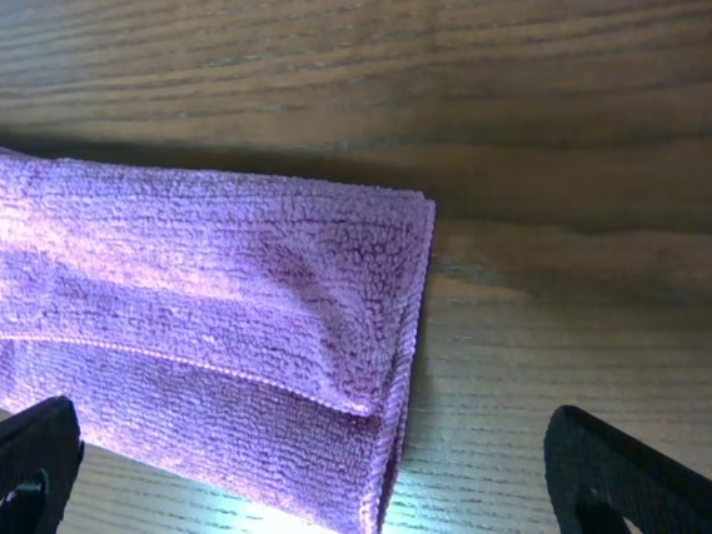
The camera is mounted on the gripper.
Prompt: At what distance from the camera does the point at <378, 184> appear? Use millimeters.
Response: 169

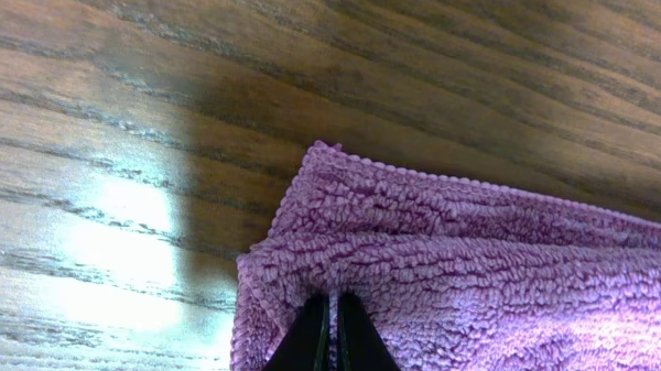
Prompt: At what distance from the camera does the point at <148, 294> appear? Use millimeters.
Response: 89

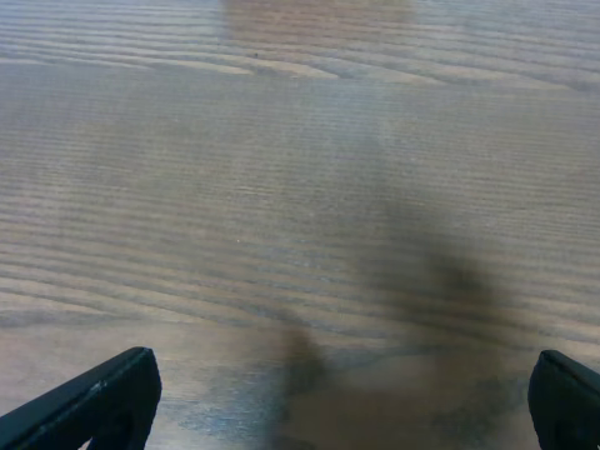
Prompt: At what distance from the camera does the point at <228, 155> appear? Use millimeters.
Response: 253

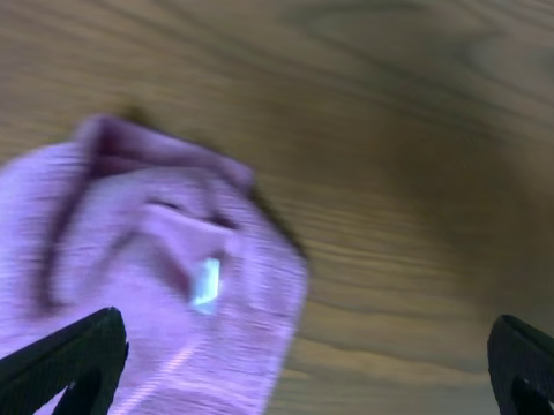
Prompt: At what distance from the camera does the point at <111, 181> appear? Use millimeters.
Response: 225

